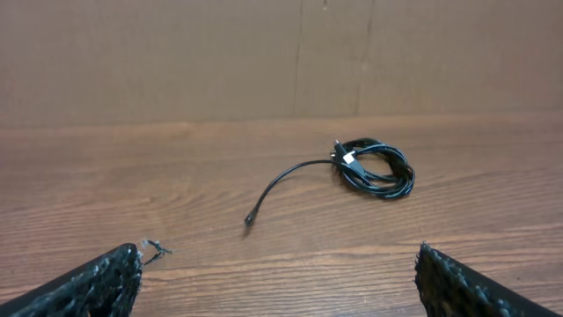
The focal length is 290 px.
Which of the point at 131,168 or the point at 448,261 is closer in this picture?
the point at 448,261

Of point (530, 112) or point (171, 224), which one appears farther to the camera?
point (530, 112)

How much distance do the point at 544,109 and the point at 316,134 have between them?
639 mm

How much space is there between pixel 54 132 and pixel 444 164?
0.716 m

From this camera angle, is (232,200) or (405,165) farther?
(405,165)

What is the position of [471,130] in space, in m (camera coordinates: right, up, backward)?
(0.403, 0.060, -0.603)

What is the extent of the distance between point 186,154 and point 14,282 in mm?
263

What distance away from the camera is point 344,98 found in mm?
636

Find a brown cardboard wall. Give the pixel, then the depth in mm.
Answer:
(265, 53), 562 mm

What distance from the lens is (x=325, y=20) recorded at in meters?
0.552

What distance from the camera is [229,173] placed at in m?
0.436

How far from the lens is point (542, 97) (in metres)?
0.723

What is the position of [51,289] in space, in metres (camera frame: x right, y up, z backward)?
(-0.051, -0.029, -0.063)

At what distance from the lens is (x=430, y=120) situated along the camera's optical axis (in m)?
0.650

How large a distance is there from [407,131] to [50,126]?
719mm

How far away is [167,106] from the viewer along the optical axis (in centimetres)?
58.0

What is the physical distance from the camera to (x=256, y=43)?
55.0 cm

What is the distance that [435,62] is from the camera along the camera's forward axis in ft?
2.066
